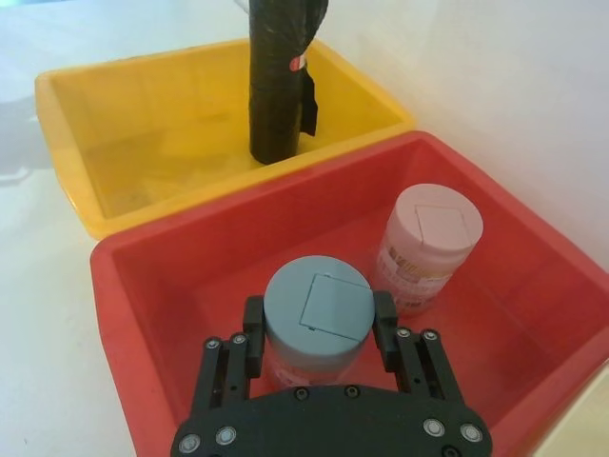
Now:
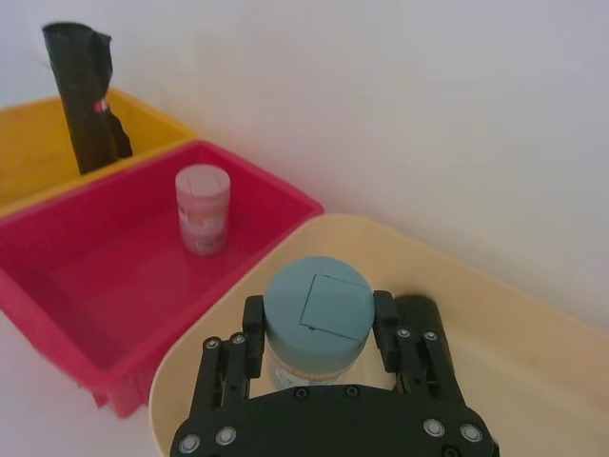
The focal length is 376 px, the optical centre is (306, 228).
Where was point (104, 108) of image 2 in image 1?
[301, 64]
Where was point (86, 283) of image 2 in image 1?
[233, 317]
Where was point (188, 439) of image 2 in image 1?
on the gripper
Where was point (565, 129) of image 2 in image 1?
out of view
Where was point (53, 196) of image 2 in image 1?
[217, 196]
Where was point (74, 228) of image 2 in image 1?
[234, 240]
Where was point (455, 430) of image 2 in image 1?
on the gripper
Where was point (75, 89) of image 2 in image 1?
[272, 34]
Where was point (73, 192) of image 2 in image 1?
[243, 195]
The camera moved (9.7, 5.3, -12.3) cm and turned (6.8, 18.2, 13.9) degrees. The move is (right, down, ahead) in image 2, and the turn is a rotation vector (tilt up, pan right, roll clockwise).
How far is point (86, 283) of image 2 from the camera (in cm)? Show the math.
Same point in image 1: (233, 317)
Lens distortion: small
With the camera's turn undone = (233, 317) rotated by (-6.8, -18.2, -13.9) degrees = (126, 413)
Parallax in y = 413 - 283 = 130 px
Pixels from centre = 413 - 228 = 185 px
Depth = (focal length * move down - pixels from centre * move ahead) / parallax = (376 * 5.3 - 185 * (-12.3)) / 130 = (1992.8 - (-2275.5)) / 130 = 4268.3 / 130 = 32.8 cm
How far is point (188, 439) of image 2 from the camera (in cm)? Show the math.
Same point in image 1: it moves with the camera, so can't triangulate
Depth by eye ~ 10.1 cm
